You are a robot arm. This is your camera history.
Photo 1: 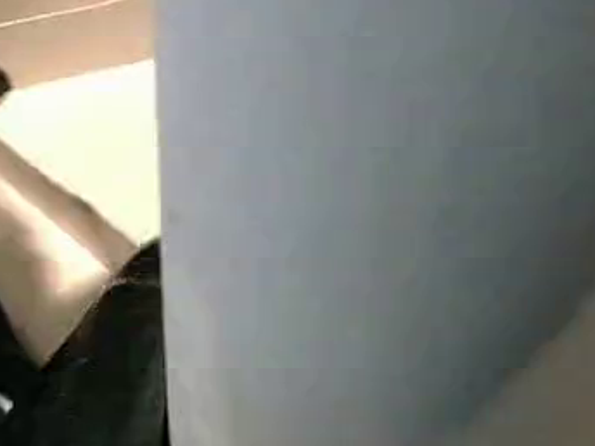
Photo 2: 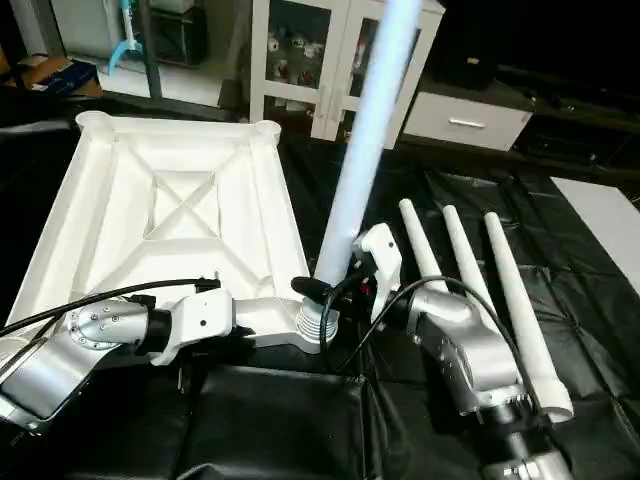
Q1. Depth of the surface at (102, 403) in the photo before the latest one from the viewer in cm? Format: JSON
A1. {"result_cm": 7}

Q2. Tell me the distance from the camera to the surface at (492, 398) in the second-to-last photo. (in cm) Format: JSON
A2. {"result_cm": 6}

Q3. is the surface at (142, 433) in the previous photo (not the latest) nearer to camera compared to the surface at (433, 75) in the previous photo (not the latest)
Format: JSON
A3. {"result": false}

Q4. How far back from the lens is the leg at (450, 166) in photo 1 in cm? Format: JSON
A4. {"result_cm": 5}

